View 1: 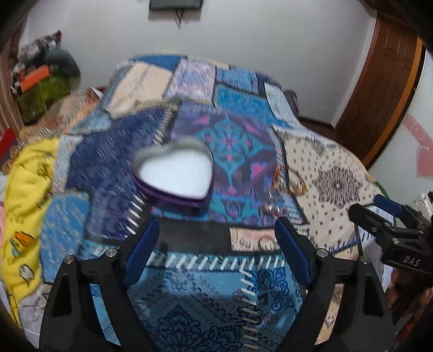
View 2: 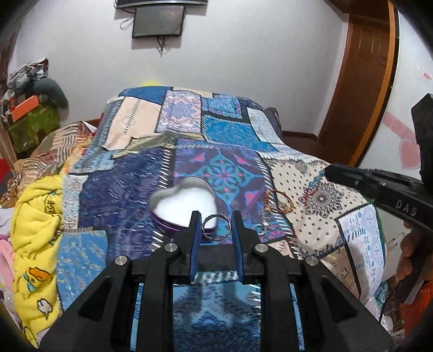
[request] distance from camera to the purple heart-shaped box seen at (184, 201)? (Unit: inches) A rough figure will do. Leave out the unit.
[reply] 9
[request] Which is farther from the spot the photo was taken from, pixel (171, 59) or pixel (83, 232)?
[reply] pixel (171, 59)
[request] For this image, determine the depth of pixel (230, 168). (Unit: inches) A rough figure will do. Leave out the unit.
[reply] 13
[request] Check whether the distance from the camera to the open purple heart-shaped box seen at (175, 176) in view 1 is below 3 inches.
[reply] No.
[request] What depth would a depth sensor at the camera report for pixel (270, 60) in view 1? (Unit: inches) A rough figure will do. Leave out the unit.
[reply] 47
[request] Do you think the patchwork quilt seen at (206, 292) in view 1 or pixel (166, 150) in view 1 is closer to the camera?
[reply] patchwork quilt seen at (206, 292) in view 1
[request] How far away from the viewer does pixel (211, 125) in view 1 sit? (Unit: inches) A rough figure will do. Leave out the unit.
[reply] 11
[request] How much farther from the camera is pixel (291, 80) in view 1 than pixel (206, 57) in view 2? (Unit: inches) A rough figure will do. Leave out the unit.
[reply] 8
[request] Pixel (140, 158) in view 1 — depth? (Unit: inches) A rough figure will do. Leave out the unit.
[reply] 7
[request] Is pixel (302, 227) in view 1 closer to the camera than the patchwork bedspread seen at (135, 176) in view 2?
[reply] Yes.
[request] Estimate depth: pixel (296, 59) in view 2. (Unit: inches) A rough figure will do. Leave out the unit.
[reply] 51
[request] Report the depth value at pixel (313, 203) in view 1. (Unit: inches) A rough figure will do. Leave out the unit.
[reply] 9
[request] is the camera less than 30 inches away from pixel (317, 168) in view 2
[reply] Yes.
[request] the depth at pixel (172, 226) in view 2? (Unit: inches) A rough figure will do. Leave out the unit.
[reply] 8
